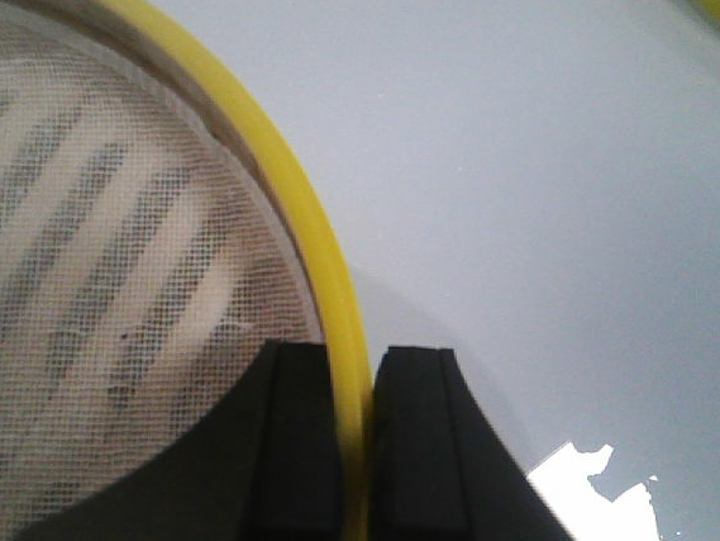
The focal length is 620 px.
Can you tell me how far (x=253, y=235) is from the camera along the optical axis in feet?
0.48

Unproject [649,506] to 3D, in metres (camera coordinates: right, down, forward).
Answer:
(0.103, 0.083, 0.225)

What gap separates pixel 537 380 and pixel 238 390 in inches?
6.45

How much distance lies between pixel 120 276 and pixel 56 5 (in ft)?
0.21

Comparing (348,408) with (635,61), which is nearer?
(348,408)

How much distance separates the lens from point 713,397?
0.771 ft

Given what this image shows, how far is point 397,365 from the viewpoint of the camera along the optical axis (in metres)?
0.11

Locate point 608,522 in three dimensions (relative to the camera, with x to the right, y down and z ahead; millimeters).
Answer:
(87, 88, 223)

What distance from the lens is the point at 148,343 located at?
5.70 inches

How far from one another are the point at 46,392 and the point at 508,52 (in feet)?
0.72

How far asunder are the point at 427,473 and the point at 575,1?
0.842 feet

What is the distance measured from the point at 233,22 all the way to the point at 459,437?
228 millimetres

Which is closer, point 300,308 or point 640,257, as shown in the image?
point 300,308

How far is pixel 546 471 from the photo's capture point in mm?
226

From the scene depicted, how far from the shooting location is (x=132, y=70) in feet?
0.48

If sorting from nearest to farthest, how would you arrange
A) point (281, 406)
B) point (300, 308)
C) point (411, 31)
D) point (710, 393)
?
point (281, 406) → point (300, 308) → point (710, 393) → point (411, 31)

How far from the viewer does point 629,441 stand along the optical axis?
230 millimetres

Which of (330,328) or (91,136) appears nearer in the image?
(330,328)

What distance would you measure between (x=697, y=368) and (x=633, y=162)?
0.277 feet

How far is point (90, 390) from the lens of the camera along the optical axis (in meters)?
0.14

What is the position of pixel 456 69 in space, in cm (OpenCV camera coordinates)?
(4.1, -8.6, 26.3)

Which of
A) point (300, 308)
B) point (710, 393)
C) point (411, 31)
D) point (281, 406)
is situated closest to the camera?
point (281, 406)

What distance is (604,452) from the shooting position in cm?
22.8
